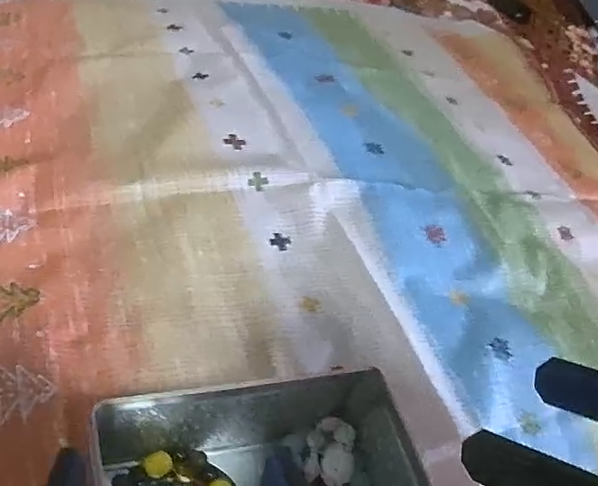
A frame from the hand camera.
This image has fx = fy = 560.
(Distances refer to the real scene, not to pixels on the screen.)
Query: How far off is the spot at pixel <478, 220> from the spot at pixel <546, 252>? Roughly is fine. Answer in a sentence.
Result: A straight line from the spot at pixel <546, 252> to the spot at pixel <478, 220> would be 8 cm long.
Query: The spot at pixel <537, 417> is how far from the spot at pixel <518, 287>? Roughly is fine. Answer in a sentence.
Result: distance from the spot at pixel <518, 287> to the spot at pixel <537, 417> is roughly 13 cm
Query: Not the pixel distance, the real one: how far is the spot at pixel <5, 410> from the spot at pixel <134, 341>? Roughly is fine. Answer in a sentence.
Result: The estimated distance from the spot at pixel <134, 341> to the spot at pixel <5, 410> is 9 cm.
Query: For this photo, is the spot at pixel <298, 411> or the spot at pixel <537, 417> closer to the camera? Answer in a sentence.
Result: Weighing the spot at pixel <298, 411> against the spot at pixel <537, 417> for camera distance, the nearer is the spot at pixel <298, 411>.
Query: Taking the spot at pixel <5, 410> as the reference, how far behind it is the spot at pixel <546, 252> in depth? Roughly is fine. Answer in a sentence.
Result: The extra depth of the spot at pixel <546, 252> over the spot at pixel <5, 410> is 26 cm.
Query: Please compare the spot at pixel <134, 341> and the spot at pixel <518, 287> and say which is nearer to the camera. Answer in a sentence.
Result: Between the spot at pixel <134, 341> and the spot at pixel <518, 287>, the lens is nearest to the spot at pixel <134, 341>.
Query: How far does the camera sit from the spot at pixel <478, 220>? Roughly is fine. Answer in a sentence.
Result: The distance between the lens and the spot at pixel <478, 220> is 50 cm.
